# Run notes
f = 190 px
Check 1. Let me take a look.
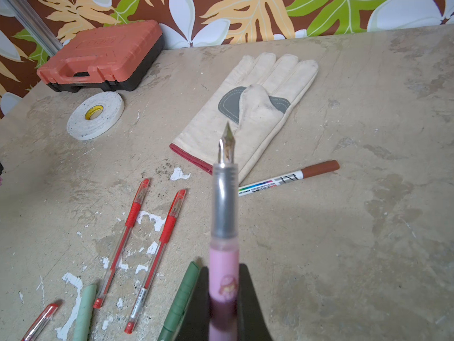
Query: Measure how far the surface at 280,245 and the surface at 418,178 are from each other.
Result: 162 mm.
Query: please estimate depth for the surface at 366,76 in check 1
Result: 303 mm.
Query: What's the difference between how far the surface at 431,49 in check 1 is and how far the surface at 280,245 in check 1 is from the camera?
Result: 103 mm.
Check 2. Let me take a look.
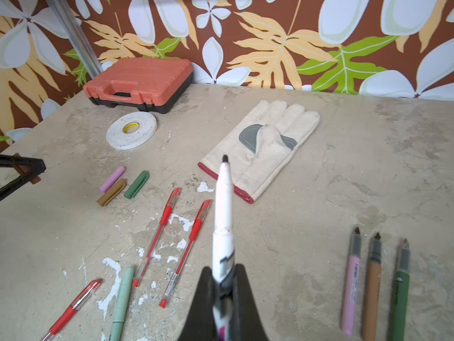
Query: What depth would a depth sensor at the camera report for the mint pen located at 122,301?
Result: 235 mm.
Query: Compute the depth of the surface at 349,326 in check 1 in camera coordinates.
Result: 165 mm.
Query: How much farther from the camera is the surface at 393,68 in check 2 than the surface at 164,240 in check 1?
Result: 212 mm.
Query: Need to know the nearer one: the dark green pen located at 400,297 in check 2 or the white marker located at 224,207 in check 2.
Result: The white marker.
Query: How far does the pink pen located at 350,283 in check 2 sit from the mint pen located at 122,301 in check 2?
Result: 276 mm.
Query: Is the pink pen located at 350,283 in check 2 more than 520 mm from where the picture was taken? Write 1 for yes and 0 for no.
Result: 0
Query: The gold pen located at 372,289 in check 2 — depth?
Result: 226 mm.
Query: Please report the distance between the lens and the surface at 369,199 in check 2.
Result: 301 mm.
